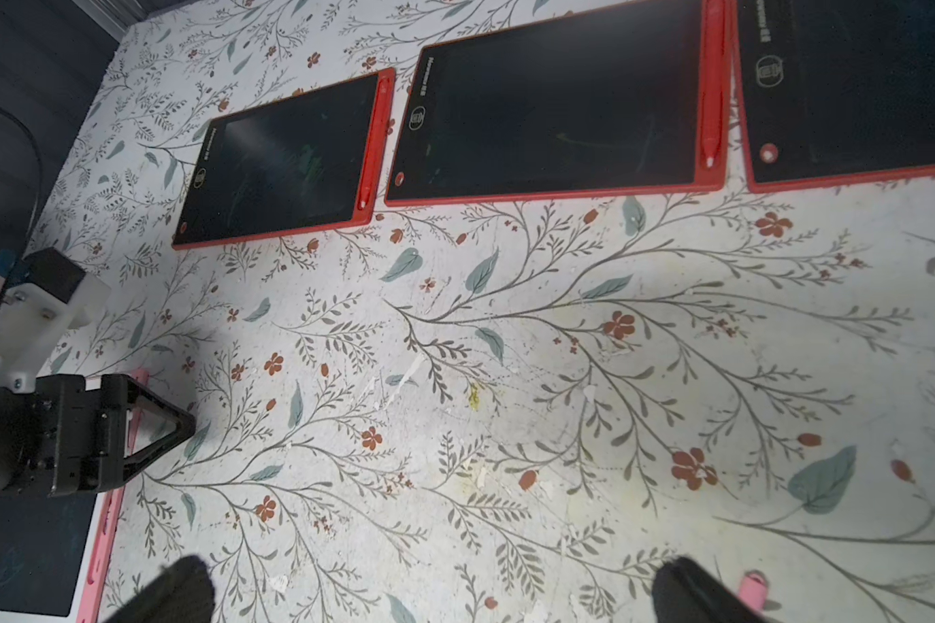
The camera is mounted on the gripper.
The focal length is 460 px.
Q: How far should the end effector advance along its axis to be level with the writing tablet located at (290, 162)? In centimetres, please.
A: 35.6 cm
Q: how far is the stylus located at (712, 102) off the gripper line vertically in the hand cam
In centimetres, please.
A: Up by 7.6 cm
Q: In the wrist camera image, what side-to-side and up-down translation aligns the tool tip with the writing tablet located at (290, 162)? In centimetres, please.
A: Left by 13.5 cm; up by 2.6 cm
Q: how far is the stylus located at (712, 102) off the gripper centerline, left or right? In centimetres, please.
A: Right by 15.6 cm
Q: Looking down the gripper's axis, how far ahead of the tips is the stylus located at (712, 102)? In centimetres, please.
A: 23.0 cm
